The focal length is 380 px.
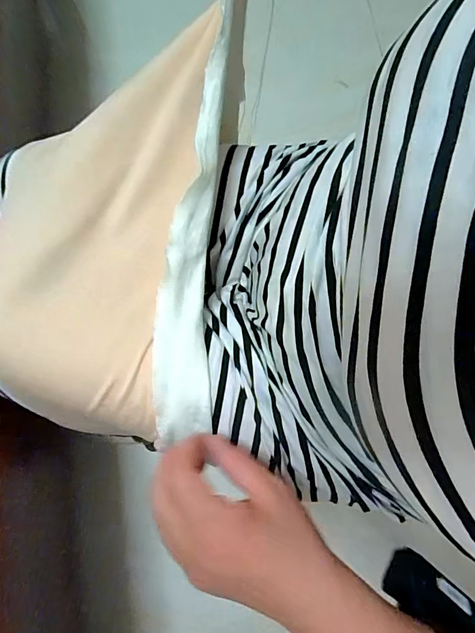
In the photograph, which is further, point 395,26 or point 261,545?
point 395,26

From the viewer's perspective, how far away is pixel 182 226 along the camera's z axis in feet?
1.008

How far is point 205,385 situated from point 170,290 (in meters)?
0.081

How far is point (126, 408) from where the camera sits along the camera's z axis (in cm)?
30.5

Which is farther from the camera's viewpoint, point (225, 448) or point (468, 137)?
point (225, 448)

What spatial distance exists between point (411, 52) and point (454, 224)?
97 millimetres

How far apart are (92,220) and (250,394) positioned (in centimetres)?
19.5

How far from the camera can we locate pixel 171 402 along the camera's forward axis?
298mm

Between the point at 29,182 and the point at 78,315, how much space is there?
131mm

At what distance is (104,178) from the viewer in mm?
315

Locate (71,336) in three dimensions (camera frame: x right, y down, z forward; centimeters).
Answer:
(-13.5, 1.6, 30.3)

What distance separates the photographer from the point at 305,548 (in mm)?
232

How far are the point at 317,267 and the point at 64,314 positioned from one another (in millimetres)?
203

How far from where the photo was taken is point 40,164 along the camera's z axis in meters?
0.332

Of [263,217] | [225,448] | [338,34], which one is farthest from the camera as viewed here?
[338,34]

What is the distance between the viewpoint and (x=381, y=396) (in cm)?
16.4

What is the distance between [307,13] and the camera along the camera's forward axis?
1.243 ft

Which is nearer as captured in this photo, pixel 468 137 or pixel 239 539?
pixel 468 137

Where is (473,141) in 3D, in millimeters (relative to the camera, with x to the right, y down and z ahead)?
(95, -70, 156)

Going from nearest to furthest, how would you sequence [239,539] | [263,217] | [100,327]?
[239,539] < [100,327] < [263,217]

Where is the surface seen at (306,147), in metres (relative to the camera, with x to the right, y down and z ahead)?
(0.069, -0.169, 0.380)

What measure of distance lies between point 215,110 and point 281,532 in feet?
1.000

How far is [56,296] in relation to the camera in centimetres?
30.5
